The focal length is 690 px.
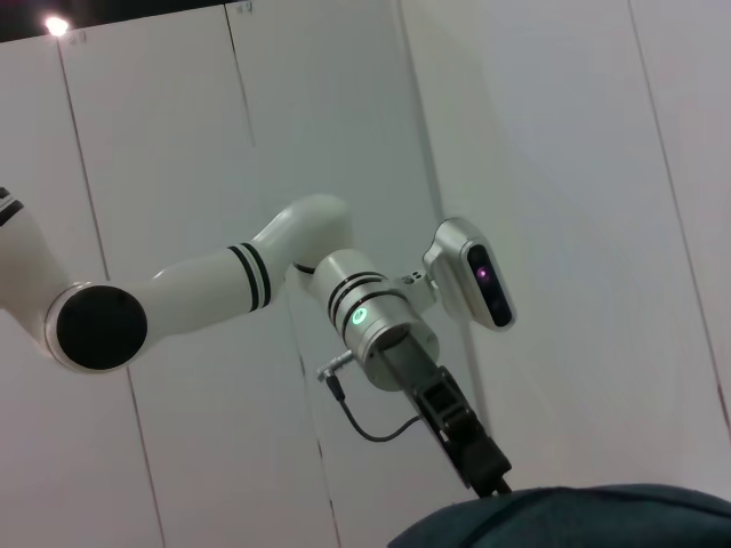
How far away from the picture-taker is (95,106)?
1.519 m

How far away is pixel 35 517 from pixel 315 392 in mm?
636

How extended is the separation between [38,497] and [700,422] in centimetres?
130.3

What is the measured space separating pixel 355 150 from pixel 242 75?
0.296m

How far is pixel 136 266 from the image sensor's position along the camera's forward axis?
150.3 cm

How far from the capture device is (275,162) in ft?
4.995

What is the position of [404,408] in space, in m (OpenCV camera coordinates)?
(0.070, 0.292, 1.526)

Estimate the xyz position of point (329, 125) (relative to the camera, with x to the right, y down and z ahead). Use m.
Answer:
(-0.097, -0.334, 1.527)

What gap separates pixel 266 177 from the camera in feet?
4.989

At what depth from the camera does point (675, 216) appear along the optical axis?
2.435ft

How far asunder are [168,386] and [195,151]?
51.4 cm

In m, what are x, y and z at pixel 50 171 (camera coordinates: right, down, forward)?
(-0.697, -0.226, 1.510)

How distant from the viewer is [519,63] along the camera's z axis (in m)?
1.019

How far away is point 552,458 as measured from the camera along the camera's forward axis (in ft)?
3.936

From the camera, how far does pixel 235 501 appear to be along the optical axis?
4.893 ft

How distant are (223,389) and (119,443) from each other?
0.793 ft

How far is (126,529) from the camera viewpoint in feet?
4.827

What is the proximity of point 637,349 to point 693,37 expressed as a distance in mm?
385
